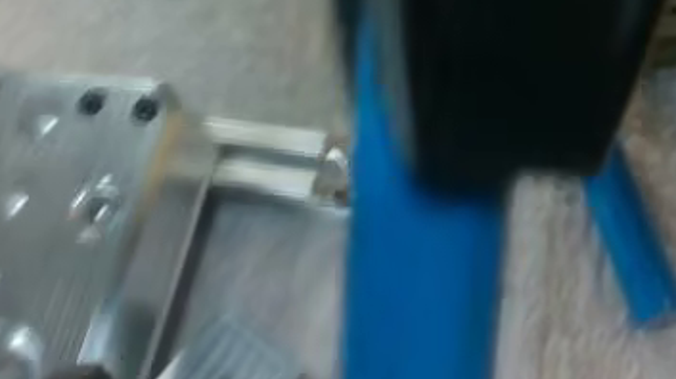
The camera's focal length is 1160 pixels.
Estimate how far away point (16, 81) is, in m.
0.420
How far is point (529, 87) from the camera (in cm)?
10.8
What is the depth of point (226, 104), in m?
0.459
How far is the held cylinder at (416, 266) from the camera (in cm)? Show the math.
Real size ~ 1.7 cm
Endpoints: (347, 262), (500, 272)
Size in pixels = sqrt((500 - 347)**2 + (272 - 262)**2) = 153 px
Distance = focal length * real size / size in pixels = 1160 * 1.7 / 153 = 12.9 cm
